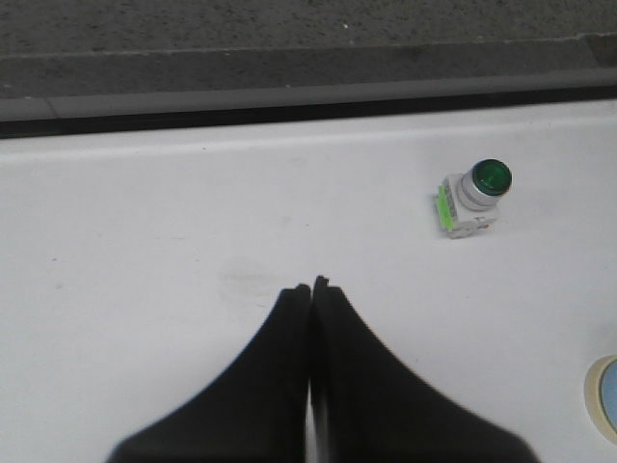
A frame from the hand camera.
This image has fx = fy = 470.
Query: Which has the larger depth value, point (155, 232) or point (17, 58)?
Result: Point (155, 232)
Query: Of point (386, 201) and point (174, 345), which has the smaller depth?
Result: Point (174, 345)
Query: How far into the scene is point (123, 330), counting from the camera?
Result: 12.6 in
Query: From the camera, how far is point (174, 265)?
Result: 13.4 in
